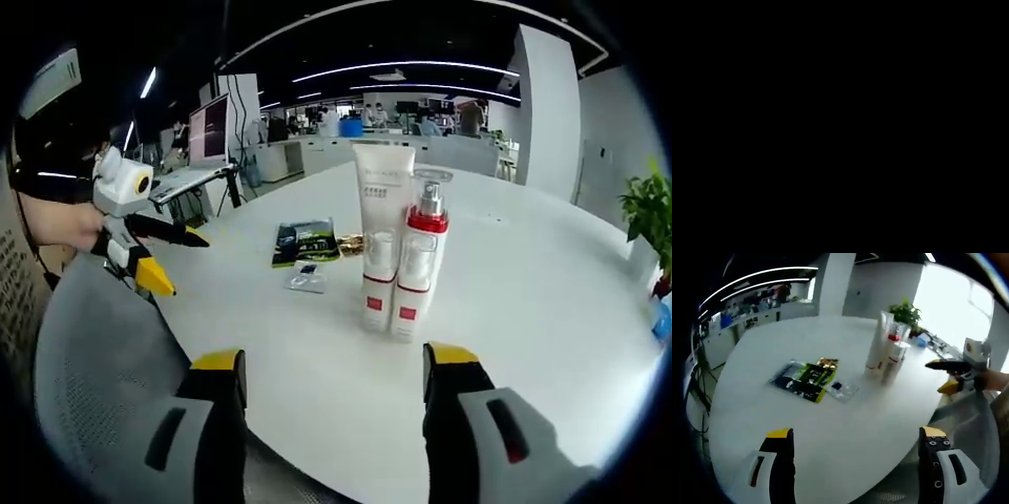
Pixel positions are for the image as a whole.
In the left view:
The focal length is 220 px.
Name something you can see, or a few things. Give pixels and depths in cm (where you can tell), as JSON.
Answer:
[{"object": "red collar", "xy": [427, 222], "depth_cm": 17.8}, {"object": "round white table", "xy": [545, 315]}, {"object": "shorter white bottle", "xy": [375, 281], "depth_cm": 19.2}, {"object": "grey mesh chair", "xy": [94, 389]}, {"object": "tall white tube", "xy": [383, 200], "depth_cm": 20.6}]

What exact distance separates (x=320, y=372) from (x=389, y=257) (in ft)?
0.432

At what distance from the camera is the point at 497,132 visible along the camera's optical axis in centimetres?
325.7

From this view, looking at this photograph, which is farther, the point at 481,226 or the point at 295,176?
the point at 295,176

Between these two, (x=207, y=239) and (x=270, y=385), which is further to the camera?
(x=207, y=239)

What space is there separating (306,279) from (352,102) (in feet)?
18.561

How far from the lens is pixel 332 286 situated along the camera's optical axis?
1.008 ft

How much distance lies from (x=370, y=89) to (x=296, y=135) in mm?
2581

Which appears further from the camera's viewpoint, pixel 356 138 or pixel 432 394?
pixel 356 138

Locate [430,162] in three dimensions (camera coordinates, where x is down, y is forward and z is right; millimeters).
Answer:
(-513, 1117, 551)

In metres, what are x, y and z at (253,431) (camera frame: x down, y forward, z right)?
(0.163, 0.141, -0.073)

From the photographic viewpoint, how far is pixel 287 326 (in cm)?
25.2

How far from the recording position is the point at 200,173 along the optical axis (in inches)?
22.25

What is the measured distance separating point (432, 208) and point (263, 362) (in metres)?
0.227

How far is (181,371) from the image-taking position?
0.188m

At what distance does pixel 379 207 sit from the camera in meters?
0.211

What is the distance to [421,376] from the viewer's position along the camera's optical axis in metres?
0.180

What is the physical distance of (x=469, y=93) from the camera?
344.7 cm
